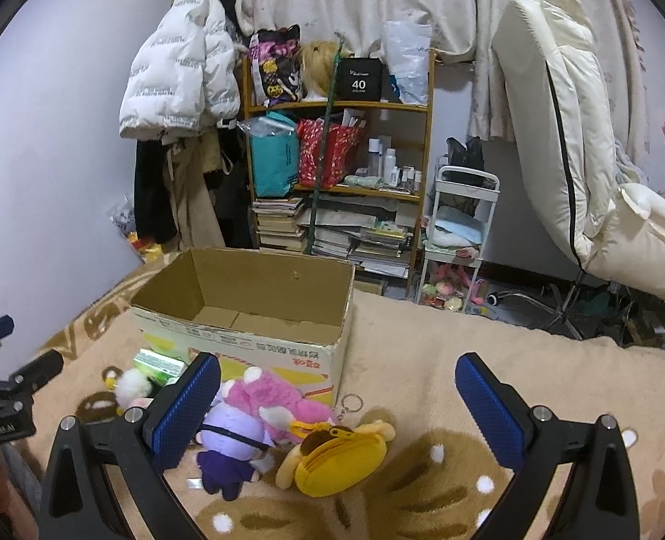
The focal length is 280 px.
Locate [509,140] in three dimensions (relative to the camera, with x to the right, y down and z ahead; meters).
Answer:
(0.660, -0.492, 0.801)

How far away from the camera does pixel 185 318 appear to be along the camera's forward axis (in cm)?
37.2

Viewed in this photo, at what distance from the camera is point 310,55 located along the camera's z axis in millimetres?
801

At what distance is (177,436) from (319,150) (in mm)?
943

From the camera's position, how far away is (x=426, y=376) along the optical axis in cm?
32.4

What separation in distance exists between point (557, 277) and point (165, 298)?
1.596 metres

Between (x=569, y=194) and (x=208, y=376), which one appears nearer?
(x=208, y=376)

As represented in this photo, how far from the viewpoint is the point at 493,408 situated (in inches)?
2.67

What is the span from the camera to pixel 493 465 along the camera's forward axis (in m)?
0.206

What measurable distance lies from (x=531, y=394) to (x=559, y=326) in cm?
80.9

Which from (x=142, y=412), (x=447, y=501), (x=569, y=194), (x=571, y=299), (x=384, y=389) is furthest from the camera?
(x=571, y=299)

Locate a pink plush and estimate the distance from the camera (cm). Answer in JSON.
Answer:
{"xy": [272, 401], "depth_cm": 21.8}

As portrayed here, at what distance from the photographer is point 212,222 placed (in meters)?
1.113

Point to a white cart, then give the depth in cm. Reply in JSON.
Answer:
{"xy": [461, 228], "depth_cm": 86.0}

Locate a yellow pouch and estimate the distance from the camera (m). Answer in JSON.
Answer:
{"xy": [340, 460], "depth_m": 0.185}

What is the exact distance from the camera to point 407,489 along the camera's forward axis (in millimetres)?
201

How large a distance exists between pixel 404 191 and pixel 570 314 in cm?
84.8

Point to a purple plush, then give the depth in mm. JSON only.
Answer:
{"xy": [232, 448], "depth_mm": 207}

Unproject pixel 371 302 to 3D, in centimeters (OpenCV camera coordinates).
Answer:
(6.6, 5.4, 45.9)

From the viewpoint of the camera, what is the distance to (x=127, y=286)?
1.667ft

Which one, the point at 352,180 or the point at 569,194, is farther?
the point at 352,180

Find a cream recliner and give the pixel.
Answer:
(578, 147)
